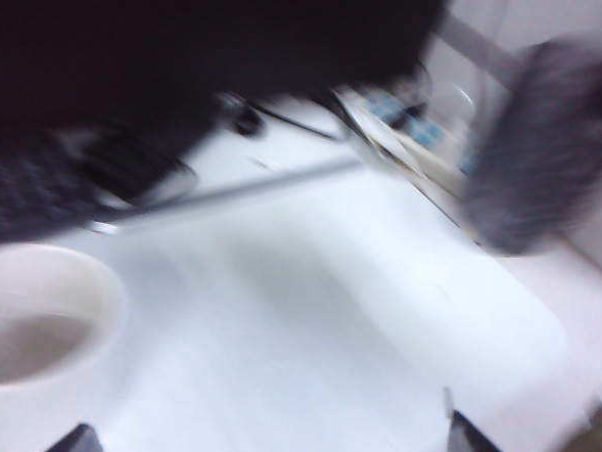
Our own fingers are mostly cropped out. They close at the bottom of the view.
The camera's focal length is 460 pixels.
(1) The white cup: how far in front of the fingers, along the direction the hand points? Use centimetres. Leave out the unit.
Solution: 15.8
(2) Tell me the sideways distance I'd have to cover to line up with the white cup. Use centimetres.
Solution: left by 14.7
